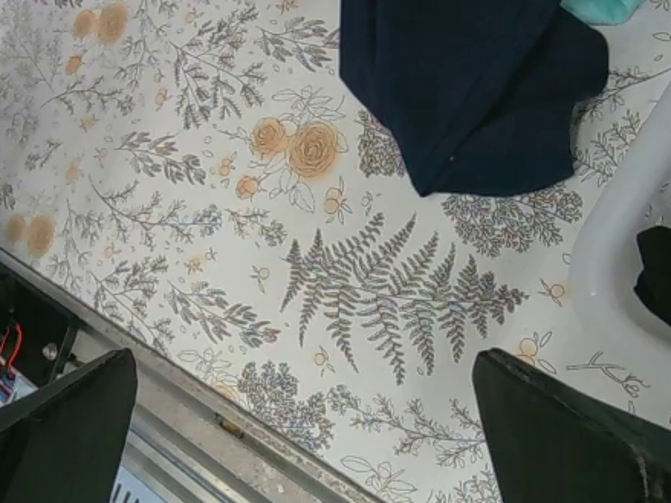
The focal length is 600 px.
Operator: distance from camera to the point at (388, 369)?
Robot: 0.36 m
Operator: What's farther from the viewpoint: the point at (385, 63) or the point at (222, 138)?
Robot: The point at (222, 138)
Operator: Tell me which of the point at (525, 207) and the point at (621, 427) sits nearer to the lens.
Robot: The point at (621, 427)
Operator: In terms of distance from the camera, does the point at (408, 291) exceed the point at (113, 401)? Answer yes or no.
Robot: Yes
